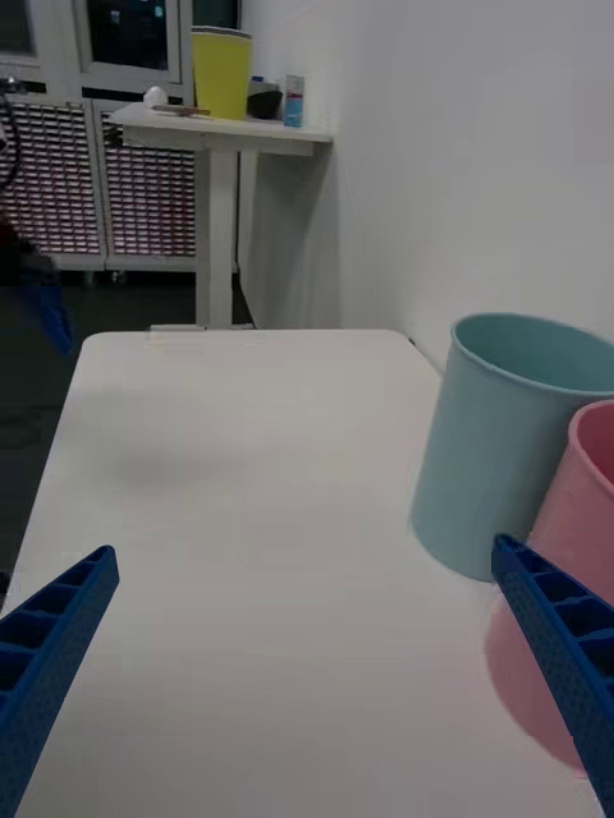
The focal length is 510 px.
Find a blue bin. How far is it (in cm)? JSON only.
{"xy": [504, 410], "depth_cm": 40.1}
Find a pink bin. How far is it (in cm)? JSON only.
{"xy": [576, 524], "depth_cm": 29.8}
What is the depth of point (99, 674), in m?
0.383
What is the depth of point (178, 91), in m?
3.460
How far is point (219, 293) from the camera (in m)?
1.687
